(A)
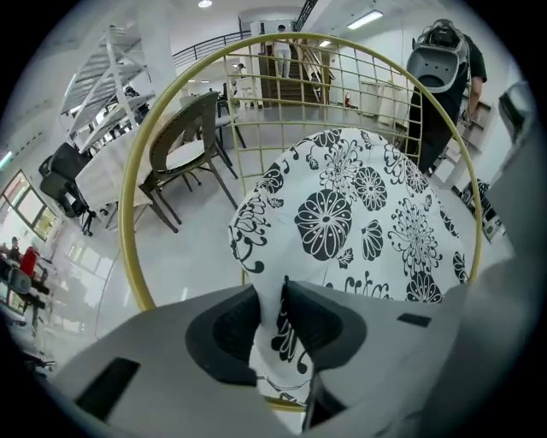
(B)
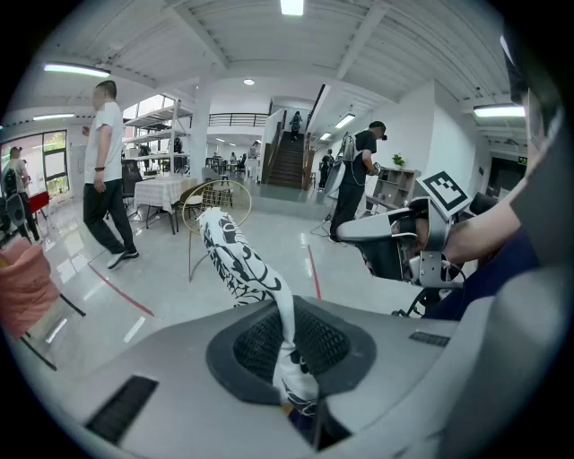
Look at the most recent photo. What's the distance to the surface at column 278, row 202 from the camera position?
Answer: The surface at column 278, row 202 sits 2.489 meters from the camera.
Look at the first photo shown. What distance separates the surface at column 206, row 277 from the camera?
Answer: The range from the camera to the surface at column 206, row 277 is 0.551 meters.
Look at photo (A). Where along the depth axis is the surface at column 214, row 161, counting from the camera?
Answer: The range from the camera to the surface at column 214, row 161 is 1.322 meters.
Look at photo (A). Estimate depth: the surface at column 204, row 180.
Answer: The surface at column 204, row 180 is at a depth of 1.077 meters.
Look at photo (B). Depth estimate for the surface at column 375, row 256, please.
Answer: The estimated depth of the surface at column 375, row 256 from the camera is 0.177 meters.
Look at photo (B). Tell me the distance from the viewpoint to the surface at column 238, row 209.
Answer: The surface at column 238, row 209 has a depth from the camera of 2.498 meters.
